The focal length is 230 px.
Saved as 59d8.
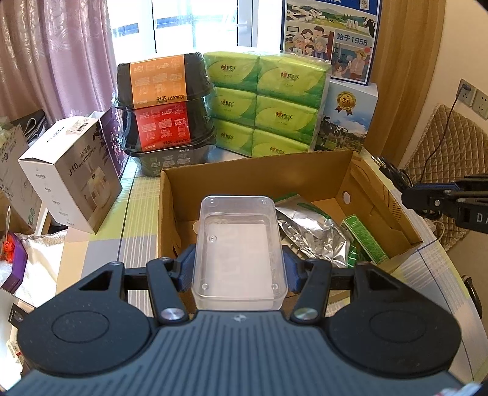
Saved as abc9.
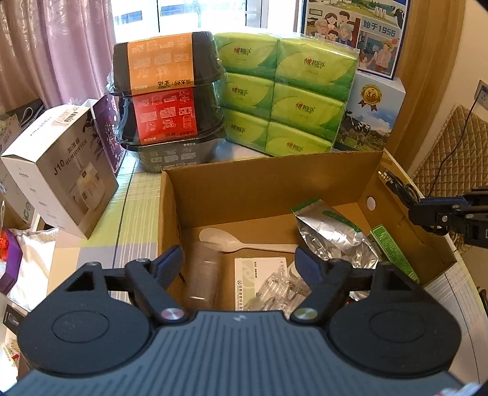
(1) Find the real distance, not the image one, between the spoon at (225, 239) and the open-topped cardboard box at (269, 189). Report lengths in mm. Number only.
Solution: 99
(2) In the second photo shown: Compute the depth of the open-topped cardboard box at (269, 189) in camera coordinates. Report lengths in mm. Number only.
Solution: 315
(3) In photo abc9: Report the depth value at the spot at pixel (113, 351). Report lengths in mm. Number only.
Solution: 38
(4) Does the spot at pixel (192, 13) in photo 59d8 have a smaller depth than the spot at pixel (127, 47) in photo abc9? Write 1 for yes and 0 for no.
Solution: 0
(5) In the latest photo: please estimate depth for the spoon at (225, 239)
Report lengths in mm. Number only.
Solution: 336
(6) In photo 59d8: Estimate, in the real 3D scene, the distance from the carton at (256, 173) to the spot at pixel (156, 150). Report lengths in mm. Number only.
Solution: 217
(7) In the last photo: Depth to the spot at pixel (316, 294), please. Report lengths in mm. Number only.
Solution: 69
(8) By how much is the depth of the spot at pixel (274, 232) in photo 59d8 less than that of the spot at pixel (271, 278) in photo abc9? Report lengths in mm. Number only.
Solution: 155
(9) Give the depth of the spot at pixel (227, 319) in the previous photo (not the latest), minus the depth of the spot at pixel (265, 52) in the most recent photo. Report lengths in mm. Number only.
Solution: -264
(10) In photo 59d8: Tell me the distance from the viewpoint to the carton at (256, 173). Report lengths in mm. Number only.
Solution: 360
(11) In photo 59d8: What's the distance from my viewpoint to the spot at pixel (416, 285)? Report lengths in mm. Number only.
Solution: 309
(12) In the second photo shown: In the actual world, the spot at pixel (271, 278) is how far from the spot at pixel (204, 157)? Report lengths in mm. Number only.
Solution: 251
